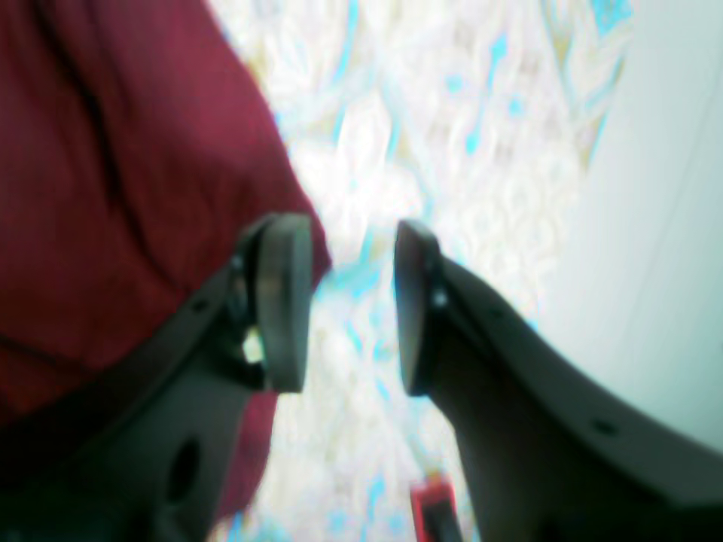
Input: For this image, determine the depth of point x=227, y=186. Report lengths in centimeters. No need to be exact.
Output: 20
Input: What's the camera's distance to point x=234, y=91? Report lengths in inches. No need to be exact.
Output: 8
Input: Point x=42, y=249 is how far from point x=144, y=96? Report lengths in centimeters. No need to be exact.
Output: 9
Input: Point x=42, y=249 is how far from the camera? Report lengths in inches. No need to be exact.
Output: 7
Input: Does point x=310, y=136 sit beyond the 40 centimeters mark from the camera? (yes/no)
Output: no
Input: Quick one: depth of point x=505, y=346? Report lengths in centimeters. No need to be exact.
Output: 7
